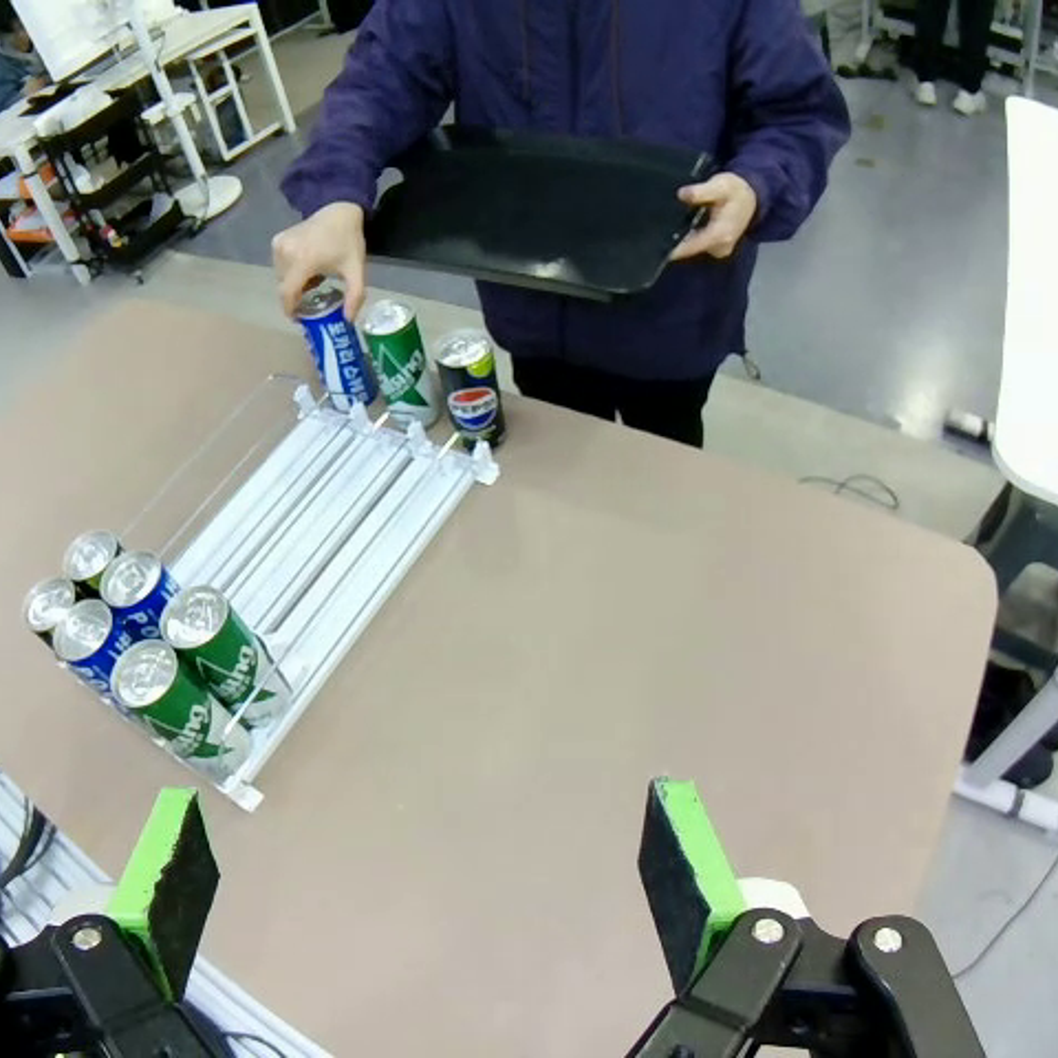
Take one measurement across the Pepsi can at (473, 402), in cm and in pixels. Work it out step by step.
True size ~ 10.4 cm
Edges: (460, 332), (481, 440)
Size in pixels = sqrt((481 - 460)**2 + (440 - 332)**2) = 110 px
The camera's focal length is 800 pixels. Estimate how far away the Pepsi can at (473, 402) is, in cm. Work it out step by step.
Depth = focal length * true size / size in pixels = 800 * 10.4 / 110 = 75.6 cm
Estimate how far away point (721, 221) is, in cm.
61.9
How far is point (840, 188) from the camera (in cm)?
247.3
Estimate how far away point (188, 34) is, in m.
2.71
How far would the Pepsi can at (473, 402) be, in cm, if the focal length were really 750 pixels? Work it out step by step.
Depth = focal length * true size / size in pixels = 750 * 10.4 / 110 = 70.9 cm
